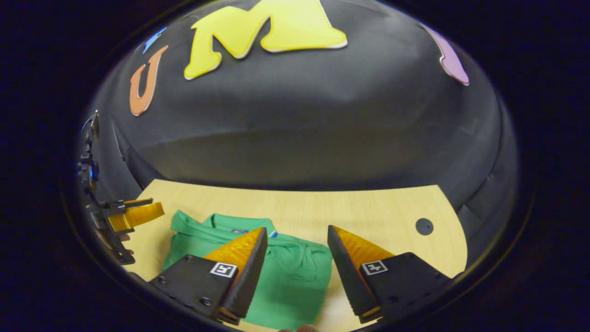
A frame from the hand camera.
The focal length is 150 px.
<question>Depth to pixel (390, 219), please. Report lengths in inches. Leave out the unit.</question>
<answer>10.1</answer>
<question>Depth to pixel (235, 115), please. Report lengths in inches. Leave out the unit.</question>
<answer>10.3</answer>
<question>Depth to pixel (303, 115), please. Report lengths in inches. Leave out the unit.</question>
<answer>9.9</answer>
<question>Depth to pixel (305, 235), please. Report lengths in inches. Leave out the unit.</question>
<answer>10.2</answer>
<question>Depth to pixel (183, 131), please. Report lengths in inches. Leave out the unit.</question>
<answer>11.6</answer>
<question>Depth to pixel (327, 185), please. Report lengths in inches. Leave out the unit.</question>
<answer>14.6</answer>
